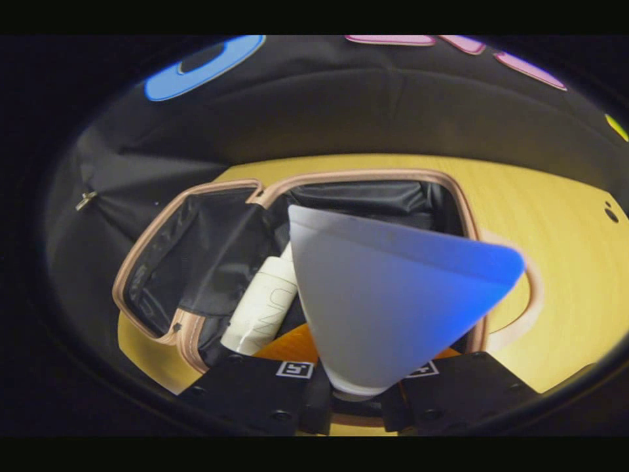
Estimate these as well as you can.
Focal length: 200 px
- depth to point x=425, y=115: 9.4 inches.
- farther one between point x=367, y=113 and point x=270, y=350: Point x=367, y=113.
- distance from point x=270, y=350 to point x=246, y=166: 21.7 inches.
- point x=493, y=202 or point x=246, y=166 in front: Point x=493, y=202.
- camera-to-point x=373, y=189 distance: 8.6 inches.
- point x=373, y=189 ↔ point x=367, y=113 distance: 8.3 inches.
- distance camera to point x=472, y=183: 9.8 inches.
